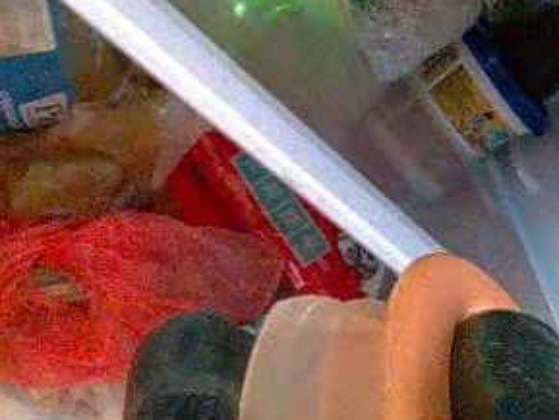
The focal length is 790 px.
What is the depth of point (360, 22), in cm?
47.2
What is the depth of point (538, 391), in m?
0.075
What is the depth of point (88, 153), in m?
0.384
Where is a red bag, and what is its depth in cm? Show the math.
Pixel: (51, 302)
Opposite edges: (67, 386), (83, 223)
Apparent size = √((83 − 67)² + (386 − 223)²) = 164 px
Physical size ≈ 7.8 cm
Depth = focal length × physical size / apparent size = 790 × 7.8 / 164 = 37.6 cm
